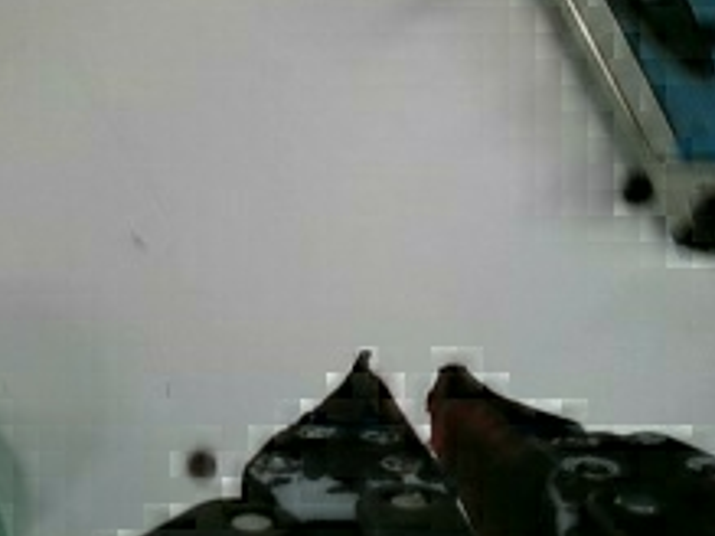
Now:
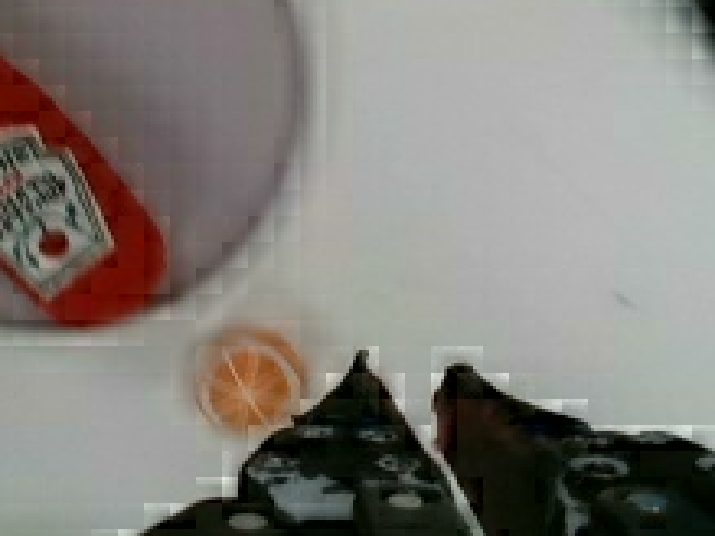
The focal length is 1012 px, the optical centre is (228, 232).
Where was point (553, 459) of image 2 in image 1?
on the gripper
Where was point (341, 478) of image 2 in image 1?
on the gripper
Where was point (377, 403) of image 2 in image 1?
on the gripper
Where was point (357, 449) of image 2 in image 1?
on the gripper
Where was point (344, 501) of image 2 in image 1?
on the gripper
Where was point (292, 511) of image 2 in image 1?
on the gripper
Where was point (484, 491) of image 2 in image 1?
on the gripper
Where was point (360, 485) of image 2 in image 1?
on the gripper
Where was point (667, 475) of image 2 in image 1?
on the gripper
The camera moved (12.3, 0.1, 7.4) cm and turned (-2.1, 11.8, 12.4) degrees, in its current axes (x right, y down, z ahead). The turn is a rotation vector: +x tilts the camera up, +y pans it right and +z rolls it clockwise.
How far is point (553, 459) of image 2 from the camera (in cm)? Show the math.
Match in image 1: it moves with the camera, so can't triangulate
Estimated depth ~ 12.9 cm
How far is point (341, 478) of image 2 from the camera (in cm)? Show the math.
Match in image 1: it moves with the camera, so can't triangulate
Estimated depth ~ 12.0 cm
